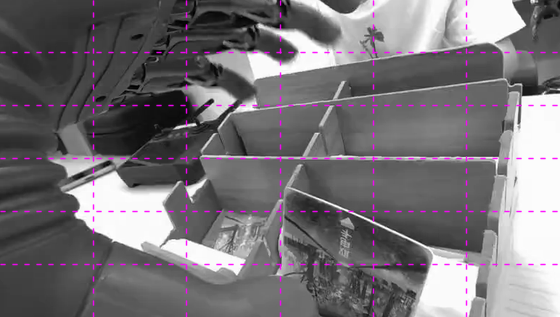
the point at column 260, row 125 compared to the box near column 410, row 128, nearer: The box near column 410, row 128
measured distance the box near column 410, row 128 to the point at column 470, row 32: 630mm
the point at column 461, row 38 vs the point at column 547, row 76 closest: The point at column 461, row 38
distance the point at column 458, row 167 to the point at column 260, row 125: 148mm
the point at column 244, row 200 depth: 236mm
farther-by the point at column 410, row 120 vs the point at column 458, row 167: 48mm
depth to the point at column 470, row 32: 664mm
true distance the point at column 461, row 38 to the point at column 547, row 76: 2336mm
